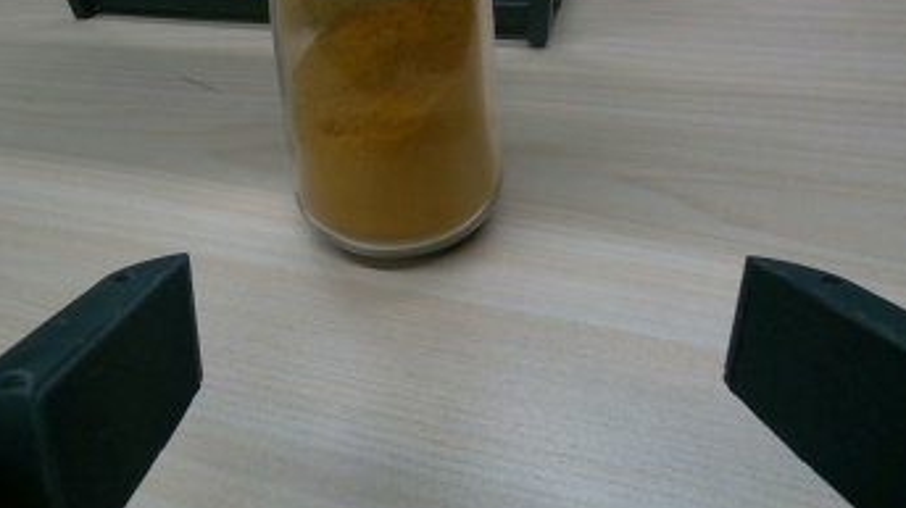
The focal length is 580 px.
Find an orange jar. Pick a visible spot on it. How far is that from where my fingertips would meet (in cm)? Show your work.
Where the fingertips would meet: pixel (453, 267), depth ≈ 11.2 cm
Orange jar: pixel (391, 77), depth ≈ 19.7 cm
Forward = object depth − fingertip depth = 19.7 − 11.2 = 8.5 cm
Right of the fingertips ≈ -1.5 cm
Down from the fingertips ≈ -6.0 cm
Total distance = √(forward² + right² + down²) = √(8.5² + (-1.5)² + (-6.0)²) = 10.5 cm
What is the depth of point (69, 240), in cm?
26.4
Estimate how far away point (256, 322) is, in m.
0.22
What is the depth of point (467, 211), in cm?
23.6
